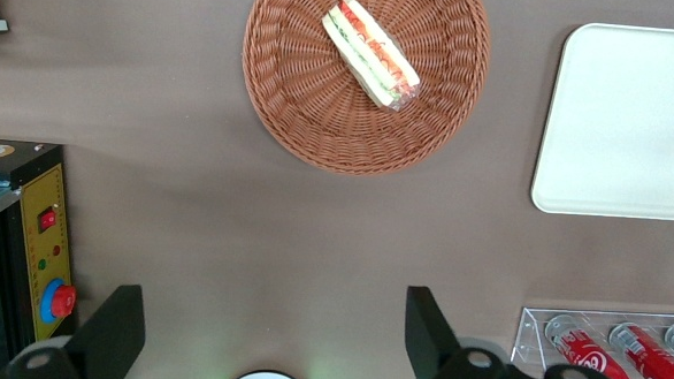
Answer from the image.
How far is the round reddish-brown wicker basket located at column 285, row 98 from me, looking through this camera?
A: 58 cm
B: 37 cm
A
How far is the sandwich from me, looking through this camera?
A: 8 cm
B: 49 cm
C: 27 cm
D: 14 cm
B
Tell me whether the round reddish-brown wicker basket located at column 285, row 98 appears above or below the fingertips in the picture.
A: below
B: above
B
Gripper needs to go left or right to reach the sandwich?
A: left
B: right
B
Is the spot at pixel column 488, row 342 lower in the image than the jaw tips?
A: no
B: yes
B
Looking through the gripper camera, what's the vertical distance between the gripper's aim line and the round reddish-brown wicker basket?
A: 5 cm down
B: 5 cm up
B
